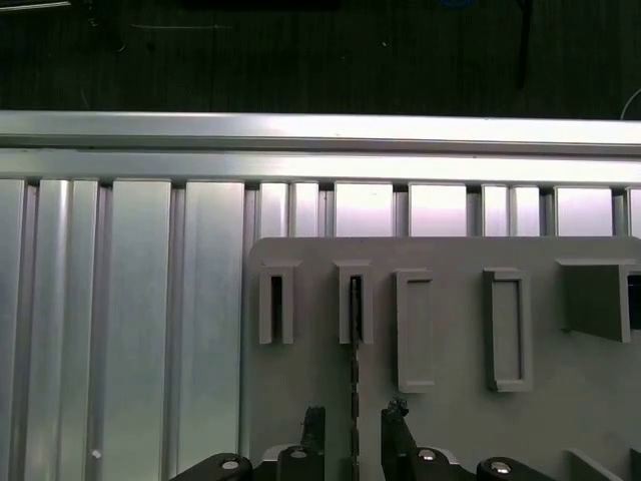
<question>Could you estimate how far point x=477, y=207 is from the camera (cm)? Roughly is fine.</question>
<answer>22 cm</answer>
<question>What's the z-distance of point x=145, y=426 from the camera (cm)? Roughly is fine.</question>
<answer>20 cm</answer>
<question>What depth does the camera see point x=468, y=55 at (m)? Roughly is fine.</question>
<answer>1.06 m</answer>
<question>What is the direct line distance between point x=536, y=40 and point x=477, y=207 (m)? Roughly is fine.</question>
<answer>1.12 m</answer>
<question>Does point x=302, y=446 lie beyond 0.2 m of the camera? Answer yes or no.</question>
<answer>no</answer>
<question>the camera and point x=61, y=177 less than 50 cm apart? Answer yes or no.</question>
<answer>yes</answer>
